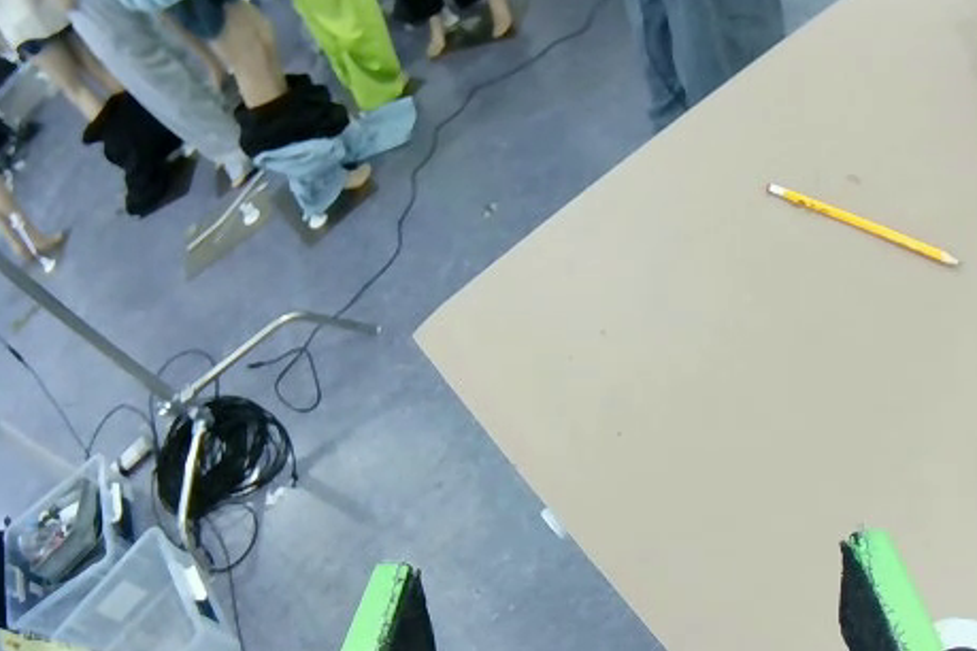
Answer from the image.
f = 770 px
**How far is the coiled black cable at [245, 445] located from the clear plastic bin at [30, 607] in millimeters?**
872

